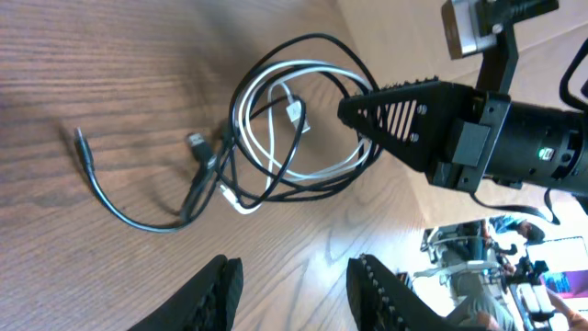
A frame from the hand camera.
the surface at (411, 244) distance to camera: 0.781 m.
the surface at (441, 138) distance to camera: 0.206 m.
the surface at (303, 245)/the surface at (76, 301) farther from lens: The surface at (303, 245).
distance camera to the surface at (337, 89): 0.671 m.
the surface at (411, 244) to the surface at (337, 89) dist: 0.444 m.
